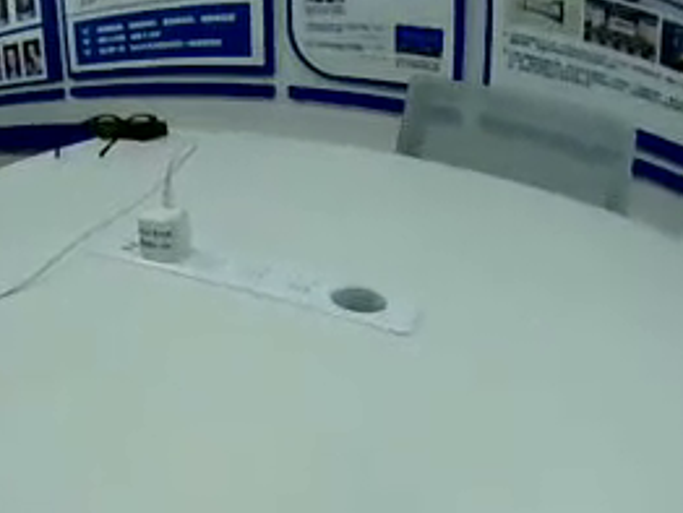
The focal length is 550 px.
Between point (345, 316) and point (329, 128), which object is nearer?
point (345, 316)

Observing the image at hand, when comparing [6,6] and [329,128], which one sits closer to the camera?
[329,128]

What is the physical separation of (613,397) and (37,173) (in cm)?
79.9

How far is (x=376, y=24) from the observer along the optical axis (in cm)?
200.1

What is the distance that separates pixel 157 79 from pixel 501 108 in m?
1.940

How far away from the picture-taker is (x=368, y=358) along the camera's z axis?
0.339 m

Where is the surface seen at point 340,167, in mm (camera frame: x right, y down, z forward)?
(2, -134, 825)

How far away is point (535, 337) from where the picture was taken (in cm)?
39.5

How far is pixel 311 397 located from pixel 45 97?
304.4 centimetres

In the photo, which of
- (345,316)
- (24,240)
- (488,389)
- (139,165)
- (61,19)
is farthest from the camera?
(61,19)

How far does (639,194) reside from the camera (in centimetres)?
184.3

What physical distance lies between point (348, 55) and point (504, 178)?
133.0cm

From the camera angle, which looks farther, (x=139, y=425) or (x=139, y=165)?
(x=139, y=165)

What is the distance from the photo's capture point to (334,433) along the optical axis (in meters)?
0.267

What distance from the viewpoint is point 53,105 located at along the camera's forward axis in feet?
8.850

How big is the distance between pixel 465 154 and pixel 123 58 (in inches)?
81.21

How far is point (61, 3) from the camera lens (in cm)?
241.3

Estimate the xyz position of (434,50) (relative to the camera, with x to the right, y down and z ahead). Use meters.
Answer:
(0.381, -0.782, 1.961)

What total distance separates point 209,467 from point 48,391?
113 millimetres

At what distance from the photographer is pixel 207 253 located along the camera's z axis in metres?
0.466

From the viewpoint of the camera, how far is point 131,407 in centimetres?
26.6

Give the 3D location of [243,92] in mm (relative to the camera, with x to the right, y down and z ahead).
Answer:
(-382, -727, 2306)

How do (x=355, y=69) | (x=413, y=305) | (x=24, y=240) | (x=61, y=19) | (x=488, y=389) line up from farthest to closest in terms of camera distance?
(x=61, y=19) > (x=355, y=69) > (x=24, y=240) > (x=413, y=305) > (x=488, y=389)
